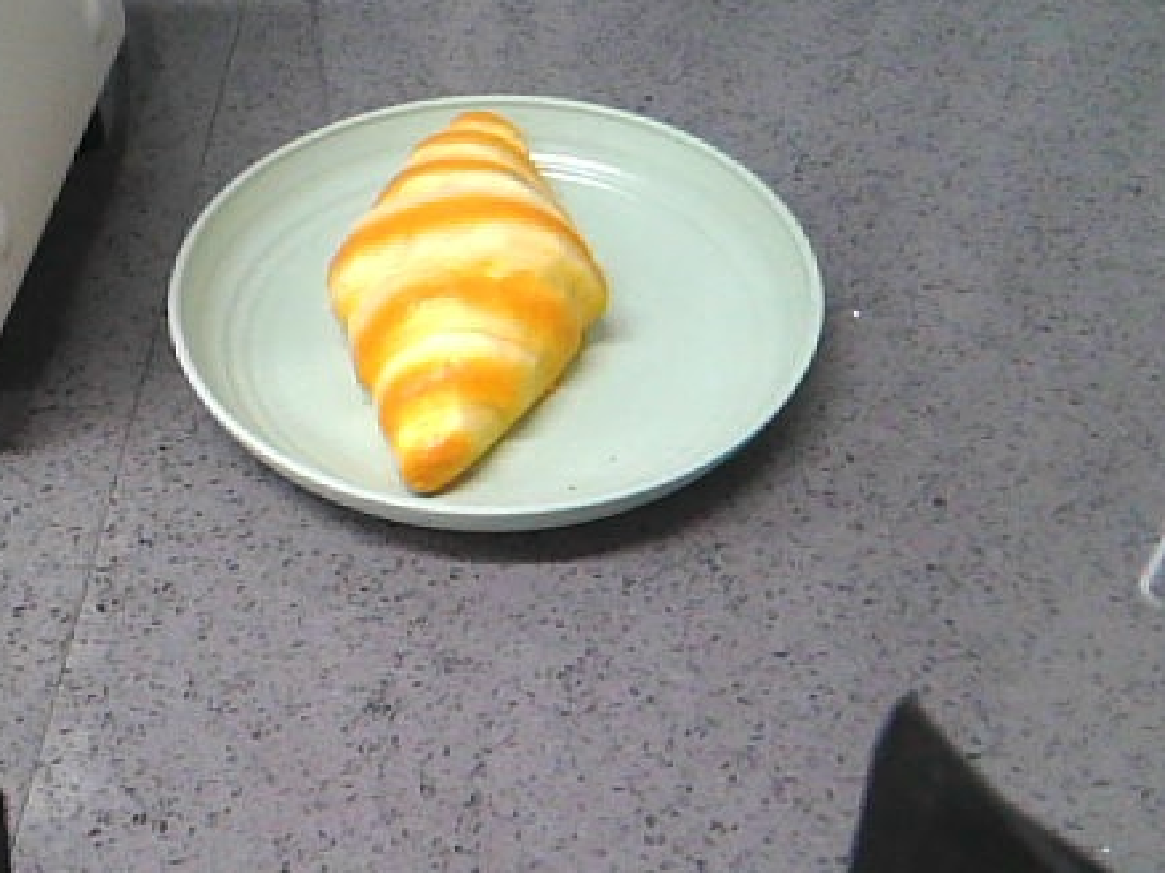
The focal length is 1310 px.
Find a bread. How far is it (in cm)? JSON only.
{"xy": [464, 296], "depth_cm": 36.9}
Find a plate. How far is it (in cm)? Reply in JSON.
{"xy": [727, 296], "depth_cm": 41.5}
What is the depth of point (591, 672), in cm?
33.6
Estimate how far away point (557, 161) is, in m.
0.460
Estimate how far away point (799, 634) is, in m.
0.341
